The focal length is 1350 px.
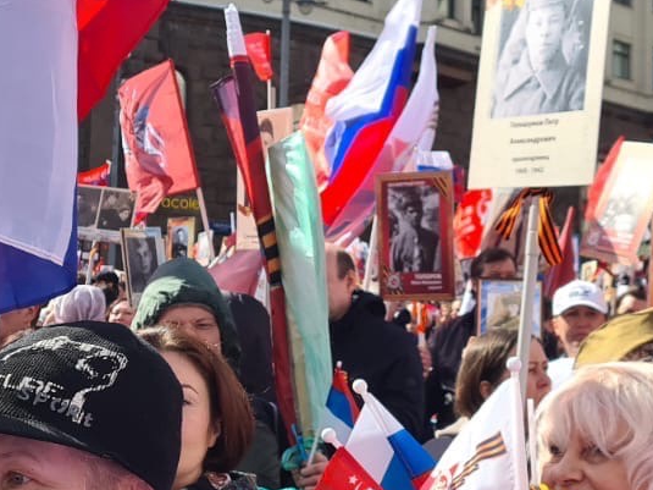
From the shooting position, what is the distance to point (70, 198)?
11.7ft

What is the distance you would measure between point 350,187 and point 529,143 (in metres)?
3.63

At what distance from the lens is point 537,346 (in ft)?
22.5

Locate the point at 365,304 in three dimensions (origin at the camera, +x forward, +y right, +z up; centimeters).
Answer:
(616, 18, -27)

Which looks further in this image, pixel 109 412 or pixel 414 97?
pixel 414 97

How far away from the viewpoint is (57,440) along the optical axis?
224 cm

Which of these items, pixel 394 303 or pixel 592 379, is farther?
pixel 394 303

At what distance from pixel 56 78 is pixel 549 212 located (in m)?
4.38

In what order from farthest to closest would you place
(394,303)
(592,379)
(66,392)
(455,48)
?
1. (455,48)
2. (394,303)
3. (592,379)
4. (66,392)

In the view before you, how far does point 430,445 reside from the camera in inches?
220

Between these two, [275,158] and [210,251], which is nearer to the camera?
[275,158]

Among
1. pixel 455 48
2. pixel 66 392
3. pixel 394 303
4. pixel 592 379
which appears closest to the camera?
pixel 66 392

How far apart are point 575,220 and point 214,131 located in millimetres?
11405

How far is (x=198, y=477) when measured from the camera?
11.3 feet

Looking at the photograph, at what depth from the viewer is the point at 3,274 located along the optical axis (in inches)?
136

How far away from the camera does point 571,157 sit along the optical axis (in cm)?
517

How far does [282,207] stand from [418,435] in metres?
2.03

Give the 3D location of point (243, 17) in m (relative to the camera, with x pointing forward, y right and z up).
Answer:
(32.94, -1.99, 5.53)

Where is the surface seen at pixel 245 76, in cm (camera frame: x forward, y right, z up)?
(460, -27, 57)

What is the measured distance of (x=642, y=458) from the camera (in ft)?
9.68

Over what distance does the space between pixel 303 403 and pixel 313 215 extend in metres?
0.63

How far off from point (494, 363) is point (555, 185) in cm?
121

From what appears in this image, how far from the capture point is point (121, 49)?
4.02 metres
